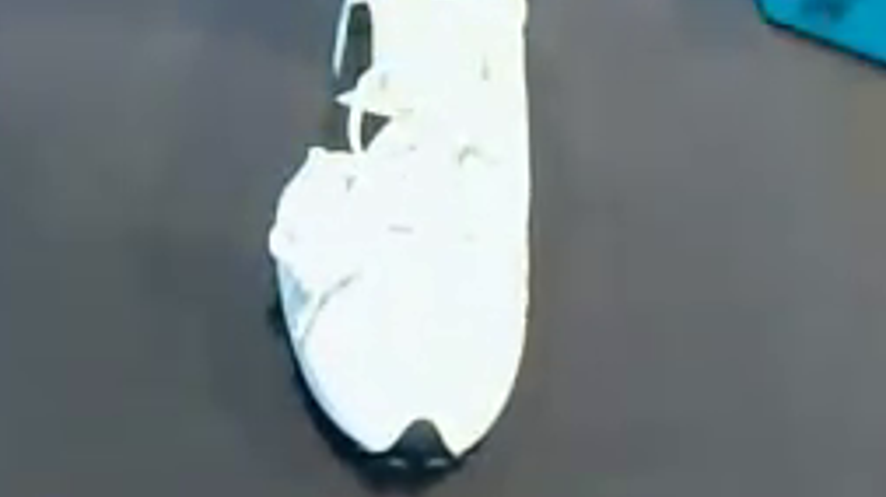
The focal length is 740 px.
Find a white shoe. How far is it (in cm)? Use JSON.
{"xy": [397, 239], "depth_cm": 27.4}
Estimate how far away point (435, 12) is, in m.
0.293
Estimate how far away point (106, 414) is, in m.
0.308
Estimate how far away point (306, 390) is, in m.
0.320
